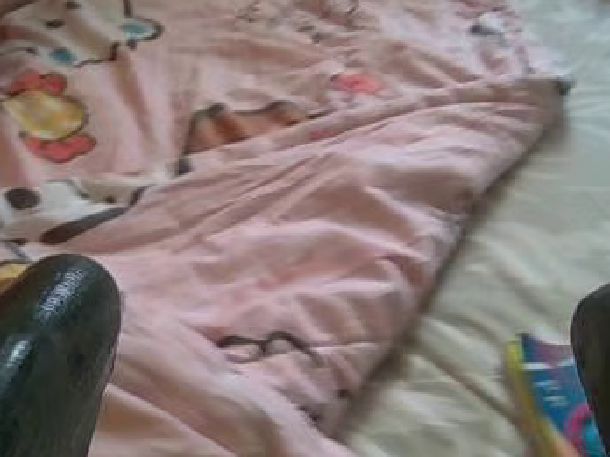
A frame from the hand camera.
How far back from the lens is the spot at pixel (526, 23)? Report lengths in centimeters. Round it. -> roughly 92cm
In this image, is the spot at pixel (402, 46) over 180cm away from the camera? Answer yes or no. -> no
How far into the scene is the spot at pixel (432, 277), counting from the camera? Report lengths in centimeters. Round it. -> roughly 44cm
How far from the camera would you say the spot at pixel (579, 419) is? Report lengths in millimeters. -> roughly 372mm
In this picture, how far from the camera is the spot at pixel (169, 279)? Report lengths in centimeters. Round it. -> roughly 40cm
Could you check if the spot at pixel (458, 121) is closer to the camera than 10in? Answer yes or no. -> no
